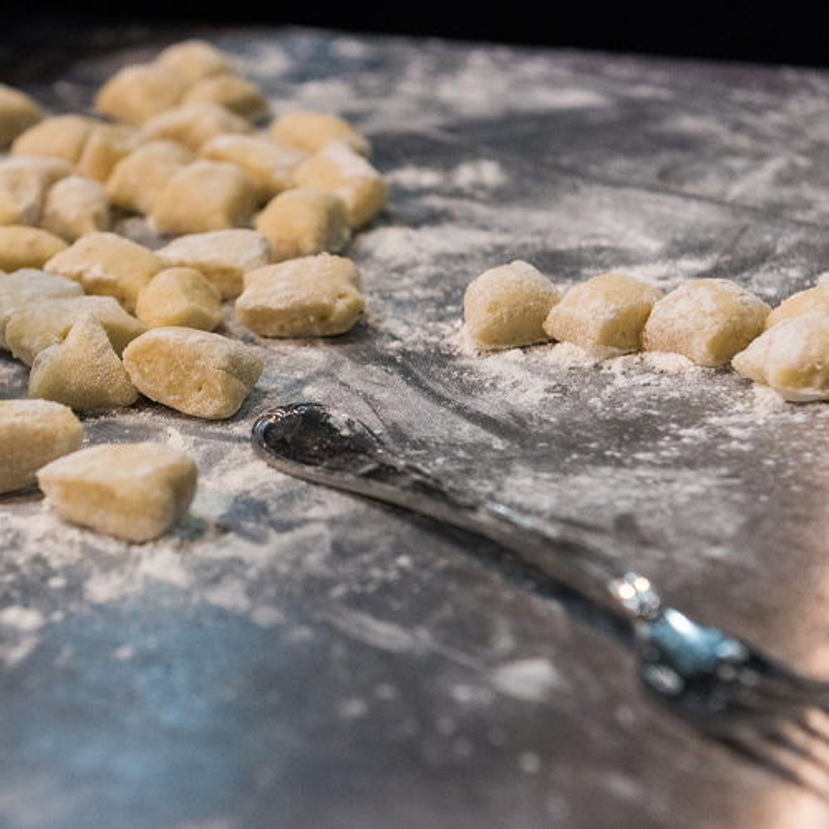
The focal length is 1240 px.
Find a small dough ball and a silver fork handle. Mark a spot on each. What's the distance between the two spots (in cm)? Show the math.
Small dough ball: pixel (121, 488), depth ≈ 23.0 cm
Silver fork handle: pixel (508, 531), depth ≈ 22.1 cm
Difference across the image ≈ 7.1 cm
Depth difference = 23.0 - 22.1 = 0.9 cm
Straight-line distance = √(difference across the image² + depth difference²) = √(7.1² + 0.9²) = 7.2 cm
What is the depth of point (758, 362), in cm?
26.4
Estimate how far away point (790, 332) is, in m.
0.261
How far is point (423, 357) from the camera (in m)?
0.296
